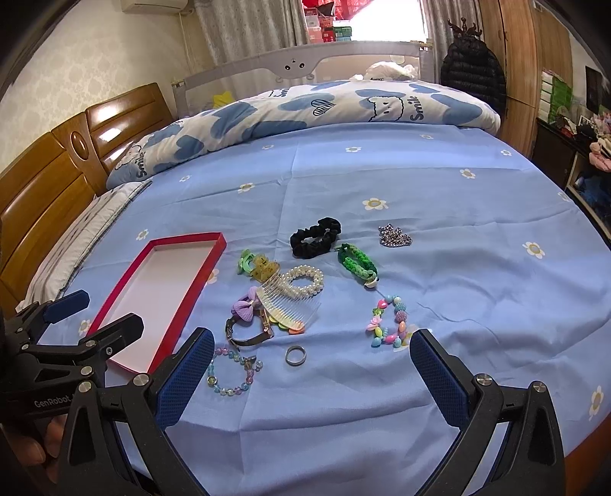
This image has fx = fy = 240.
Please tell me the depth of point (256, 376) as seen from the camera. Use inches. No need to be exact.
9 inches
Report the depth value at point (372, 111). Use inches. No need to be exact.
31 inches
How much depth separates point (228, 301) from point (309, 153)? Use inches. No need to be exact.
14 inches
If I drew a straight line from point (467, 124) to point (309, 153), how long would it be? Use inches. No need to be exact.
31 inches
